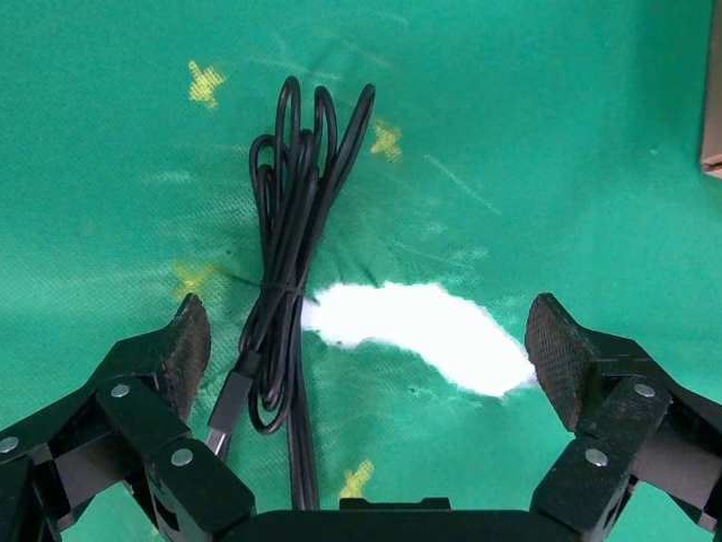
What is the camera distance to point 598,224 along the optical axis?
0.21 metres

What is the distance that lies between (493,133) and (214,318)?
0.426ft

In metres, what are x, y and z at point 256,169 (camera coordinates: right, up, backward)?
(-0.037, 0.036, -0.174)

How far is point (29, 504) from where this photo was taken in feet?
0.25

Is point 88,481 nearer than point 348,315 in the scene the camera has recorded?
Yes

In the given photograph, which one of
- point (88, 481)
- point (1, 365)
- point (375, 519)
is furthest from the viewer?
point (1, 365)

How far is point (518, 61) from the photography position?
199 mm

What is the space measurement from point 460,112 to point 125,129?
126mm

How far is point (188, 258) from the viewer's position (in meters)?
0.18

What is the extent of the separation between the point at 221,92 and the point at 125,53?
0.04 metres

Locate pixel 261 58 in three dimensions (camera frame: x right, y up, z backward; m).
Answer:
(-0.037, 0.078, -0.179)

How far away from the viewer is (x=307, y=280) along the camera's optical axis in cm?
17.8

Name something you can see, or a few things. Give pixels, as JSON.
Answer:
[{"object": "thin looped black cable", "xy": [293, 227]}]

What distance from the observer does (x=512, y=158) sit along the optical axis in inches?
7.89

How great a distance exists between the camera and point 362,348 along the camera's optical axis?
0.610ft

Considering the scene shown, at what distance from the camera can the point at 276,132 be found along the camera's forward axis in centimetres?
17.2

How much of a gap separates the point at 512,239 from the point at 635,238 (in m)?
0.06

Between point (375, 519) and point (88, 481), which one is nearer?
point (375, 519)
